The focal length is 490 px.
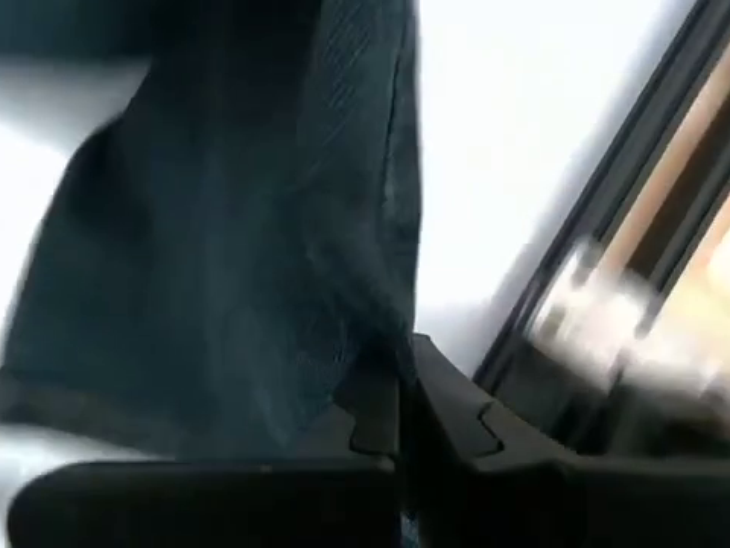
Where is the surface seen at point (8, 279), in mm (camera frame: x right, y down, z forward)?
(-153, 2, 203)

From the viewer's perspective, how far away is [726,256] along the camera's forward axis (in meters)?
0.30

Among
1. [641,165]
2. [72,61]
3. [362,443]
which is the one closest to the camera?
[362,443]

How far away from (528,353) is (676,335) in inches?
4.58

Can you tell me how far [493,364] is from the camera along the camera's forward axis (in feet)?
0.83

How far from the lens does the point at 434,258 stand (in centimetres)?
25.9

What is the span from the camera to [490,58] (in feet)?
0.83

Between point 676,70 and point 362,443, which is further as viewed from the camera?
point 676,70

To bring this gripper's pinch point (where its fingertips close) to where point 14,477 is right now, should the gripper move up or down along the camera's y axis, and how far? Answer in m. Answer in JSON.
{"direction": "down", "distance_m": 0.073}

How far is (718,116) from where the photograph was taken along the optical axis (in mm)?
289

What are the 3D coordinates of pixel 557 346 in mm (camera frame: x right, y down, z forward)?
(102, 38, 264)

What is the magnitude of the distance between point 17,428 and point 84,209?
0.10 m

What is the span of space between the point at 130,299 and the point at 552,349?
209 millimetres

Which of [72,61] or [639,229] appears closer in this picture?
[72,61]

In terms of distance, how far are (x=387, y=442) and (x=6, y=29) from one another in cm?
22.4

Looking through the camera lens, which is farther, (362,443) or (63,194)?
(63,194)

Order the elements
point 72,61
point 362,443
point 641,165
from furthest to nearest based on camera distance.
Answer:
point 641,165 → point 72,61 → point 362,443

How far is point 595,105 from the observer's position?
0.28 m

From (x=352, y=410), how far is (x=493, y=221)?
0.699 feet

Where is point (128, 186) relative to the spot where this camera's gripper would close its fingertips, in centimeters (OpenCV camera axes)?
(-10.9, -5.7, 9.8)

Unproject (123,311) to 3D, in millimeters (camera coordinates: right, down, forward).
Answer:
(-106, 16, 211)

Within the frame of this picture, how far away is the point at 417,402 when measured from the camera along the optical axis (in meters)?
0.08

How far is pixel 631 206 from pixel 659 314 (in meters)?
0.07

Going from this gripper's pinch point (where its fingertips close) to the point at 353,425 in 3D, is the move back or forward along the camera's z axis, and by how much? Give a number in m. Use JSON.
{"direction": "back", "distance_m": 0.044}

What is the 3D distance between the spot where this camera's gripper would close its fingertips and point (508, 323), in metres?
0.18

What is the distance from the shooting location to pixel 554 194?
0.900ft

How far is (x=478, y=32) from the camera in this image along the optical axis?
0.817 feet
